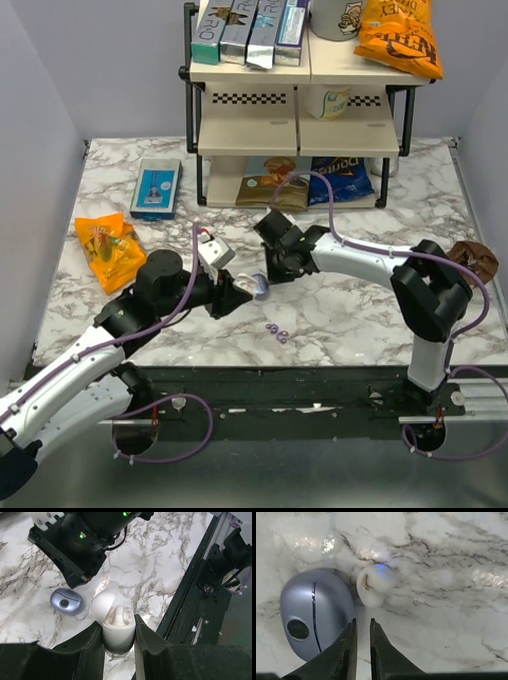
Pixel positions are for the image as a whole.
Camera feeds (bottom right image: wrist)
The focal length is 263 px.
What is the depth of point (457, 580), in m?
0.154
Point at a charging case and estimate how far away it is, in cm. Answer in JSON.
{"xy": [316, 613], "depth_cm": 15.0}
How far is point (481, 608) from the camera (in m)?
0.159
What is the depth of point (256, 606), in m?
0.192
